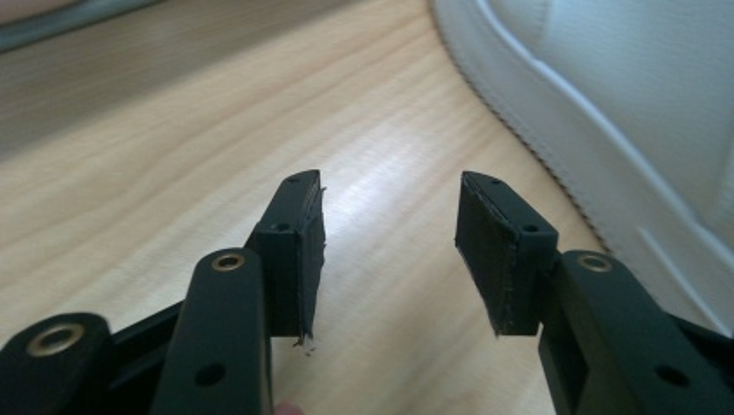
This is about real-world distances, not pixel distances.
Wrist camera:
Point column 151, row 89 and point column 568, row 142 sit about 166 mm from each other.
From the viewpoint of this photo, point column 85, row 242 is 115 mm away.
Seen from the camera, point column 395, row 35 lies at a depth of 188 mm.
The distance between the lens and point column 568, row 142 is 150 mm.
